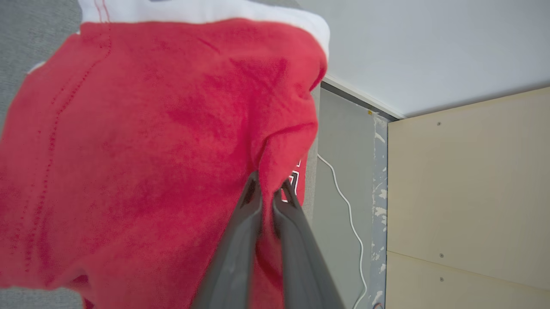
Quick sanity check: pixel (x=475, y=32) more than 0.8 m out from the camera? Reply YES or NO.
NO.

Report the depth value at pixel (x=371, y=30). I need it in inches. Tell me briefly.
The distance between the lens and pixel (x=371, y=30) is 18.7 in.

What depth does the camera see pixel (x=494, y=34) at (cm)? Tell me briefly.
Measured from the camera, pixel (x=494, y=34) is 43.2 cm away.

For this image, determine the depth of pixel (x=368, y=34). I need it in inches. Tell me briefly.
The camera sees pixel (x=368, y=34) at a depth of 19.2 in.

